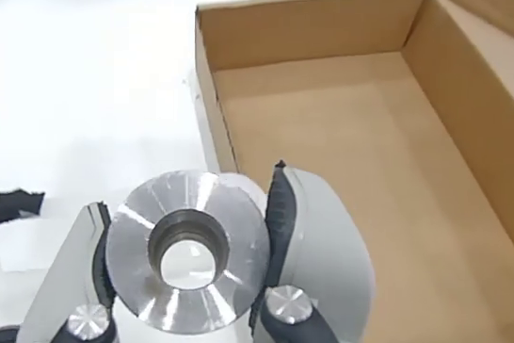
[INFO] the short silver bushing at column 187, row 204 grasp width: 3.9 centimeters
